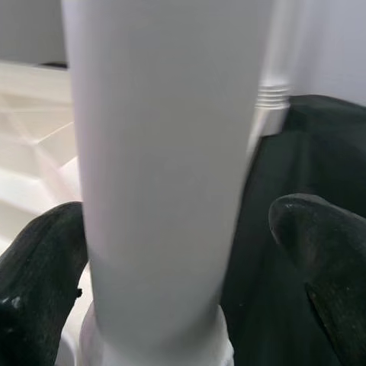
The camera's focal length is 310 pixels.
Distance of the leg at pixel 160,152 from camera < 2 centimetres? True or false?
false
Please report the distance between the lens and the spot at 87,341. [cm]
Its depth is about 8.4 centimetres.
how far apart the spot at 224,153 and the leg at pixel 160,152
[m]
Roughly 0.013 metres.
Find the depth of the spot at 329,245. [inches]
Roughly 2.9 inches.
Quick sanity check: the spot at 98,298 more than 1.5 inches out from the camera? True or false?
true
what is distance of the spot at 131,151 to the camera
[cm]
The spot at 131,151 sits about 5.8 centimetres away.
